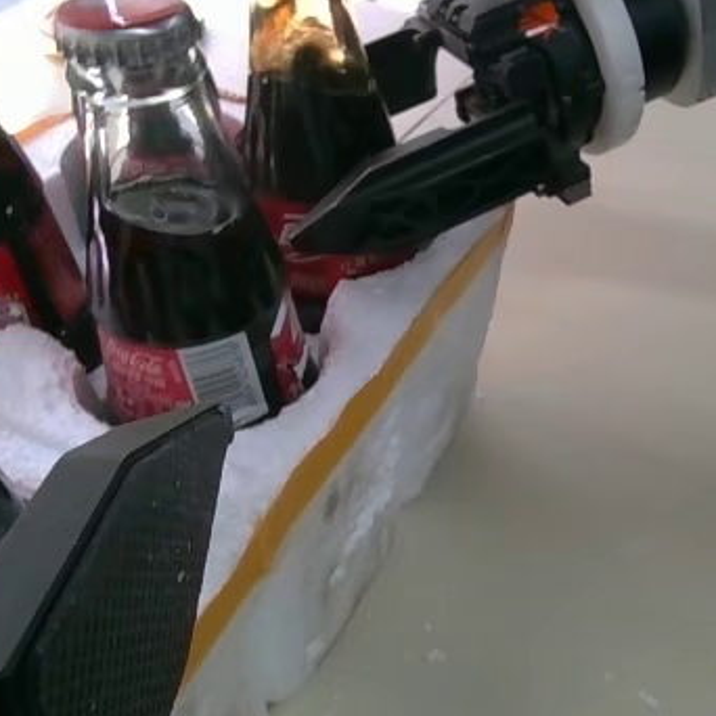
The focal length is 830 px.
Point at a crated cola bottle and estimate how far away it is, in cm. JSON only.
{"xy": [319, 118], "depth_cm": 23.9}
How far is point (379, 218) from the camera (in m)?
0.225
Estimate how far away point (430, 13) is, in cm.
27.6
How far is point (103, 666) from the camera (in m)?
0.067
